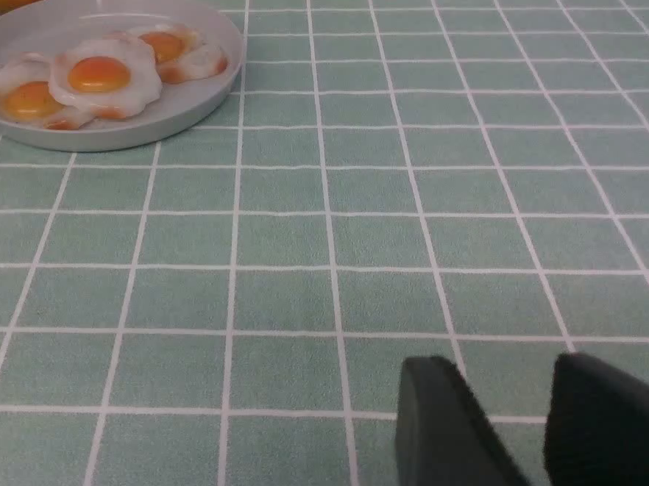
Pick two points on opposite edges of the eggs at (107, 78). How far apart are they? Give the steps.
Physical span ≈ 7.0 cm
Endpoints: (50, 91), (155, 68)
Span in pixels = √((155 − 50)² + (91 − 68)²) = 107 px
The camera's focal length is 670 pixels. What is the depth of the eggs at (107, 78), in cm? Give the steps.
Depth = focal length × physical span ÷ span in pixels = 670 × 7.0 ÷ 107 = 43.8 cm
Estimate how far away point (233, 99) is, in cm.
43.1
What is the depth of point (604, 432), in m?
0.093
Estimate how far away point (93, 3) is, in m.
0.506
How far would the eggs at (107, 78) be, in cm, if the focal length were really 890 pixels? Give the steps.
Depth = focal length × physical span ÷ span in pixels = 890 × 7.0 ÷ 107 = 58.2 cm
